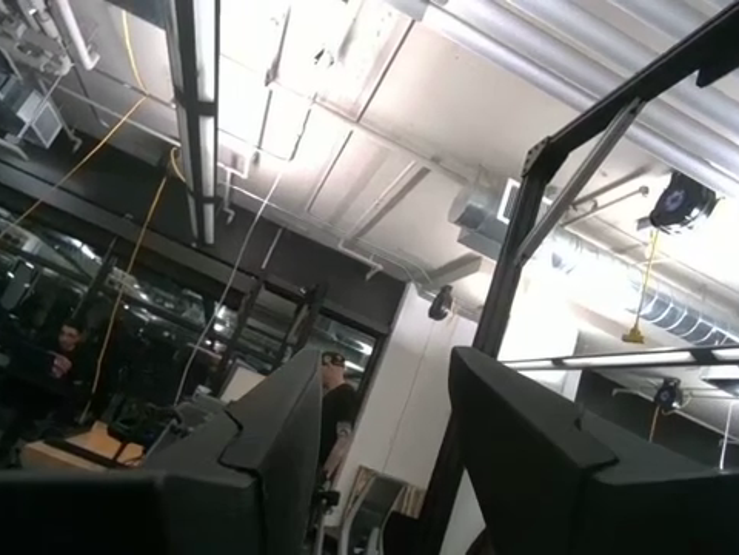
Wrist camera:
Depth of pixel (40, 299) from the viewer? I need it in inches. 175.2 in.
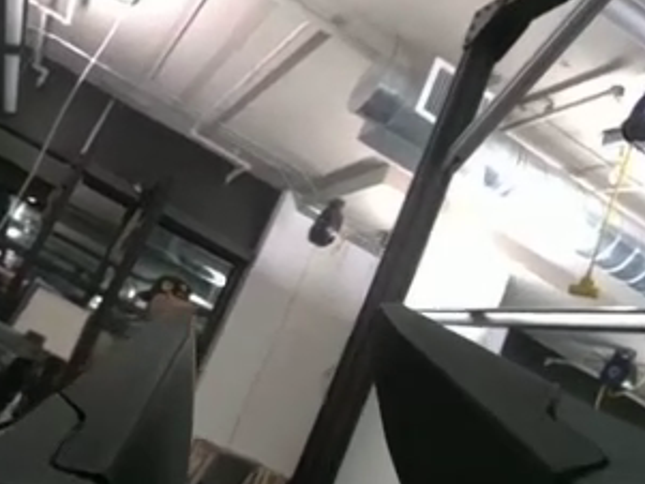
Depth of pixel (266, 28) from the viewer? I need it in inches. 142.7 in.
